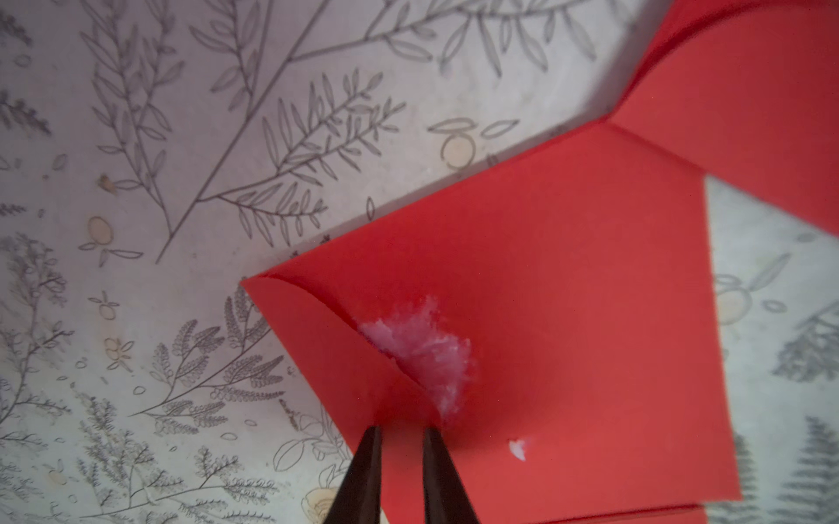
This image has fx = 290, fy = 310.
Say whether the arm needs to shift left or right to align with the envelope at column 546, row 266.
right
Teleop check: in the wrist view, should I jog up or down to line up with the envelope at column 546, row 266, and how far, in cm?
5.8 centimeters up
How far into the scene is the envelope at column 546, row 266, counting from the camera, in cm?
6.8 centimeters
